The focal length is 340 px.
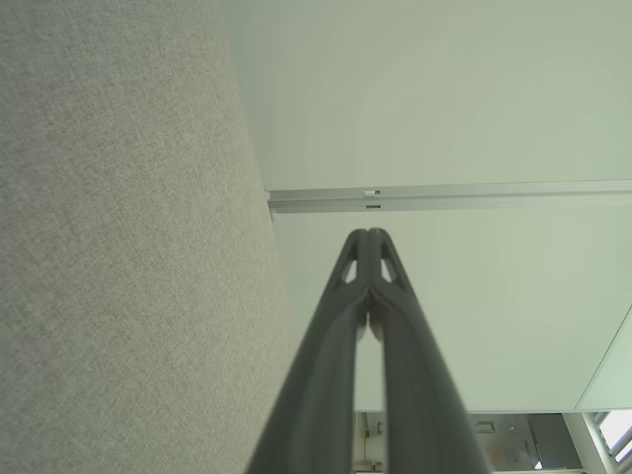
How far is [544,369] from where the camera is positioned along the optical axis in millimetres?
907

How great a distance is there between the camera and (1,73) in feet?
0.423

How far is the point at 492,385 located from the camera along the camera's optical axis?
38.63 inches

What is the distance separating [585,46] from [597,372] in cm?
91.8

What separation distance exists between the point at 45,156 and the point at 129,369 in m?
0.112

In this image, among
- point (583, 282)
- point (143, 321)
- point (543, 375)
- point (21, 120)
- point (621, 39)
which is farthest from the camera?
point (543, 375)

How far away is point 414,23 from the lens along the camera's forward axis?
0.492m

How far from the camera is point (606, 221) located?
611mm

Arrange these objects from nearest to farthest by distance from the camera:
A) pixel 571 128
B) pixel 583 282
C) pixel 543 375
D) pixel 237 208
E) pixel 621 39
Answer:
pixel 237 208 → pixel 621 39 → pixel 571 128 → pixel 583 282 → pixel 543 375

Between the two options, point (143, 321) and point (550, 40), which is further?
point (550, 40)

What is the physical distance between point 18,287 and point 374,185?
606mm

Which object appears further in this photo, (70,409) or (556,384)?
(556,384)

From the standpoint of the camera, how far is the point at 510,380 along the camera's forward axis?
0.957 m

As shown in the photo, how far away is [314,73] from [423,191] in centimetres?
30.1

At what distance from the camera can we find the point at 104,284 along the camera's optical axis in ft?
0.577

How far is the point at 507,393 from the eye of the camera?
99.0 centimetres

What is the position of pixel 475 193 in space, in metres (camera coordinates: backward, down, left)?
(-0.634, -0.084, -0.314)

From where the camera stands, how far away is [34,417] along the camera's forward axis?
0.468ft

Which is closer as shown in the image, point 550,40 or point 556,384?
point 550,40

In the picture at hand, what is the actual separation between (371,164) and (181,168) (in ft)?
1.547

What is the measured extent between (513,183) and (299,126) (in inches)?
16.64

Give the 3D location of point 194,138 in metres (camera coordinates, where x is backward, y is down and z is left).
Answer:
(-0.251, -0.071, 0.086)

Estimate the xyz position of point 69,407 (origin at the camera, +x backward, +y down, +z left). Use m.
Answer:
(-0.157, 0.073, 0.106)
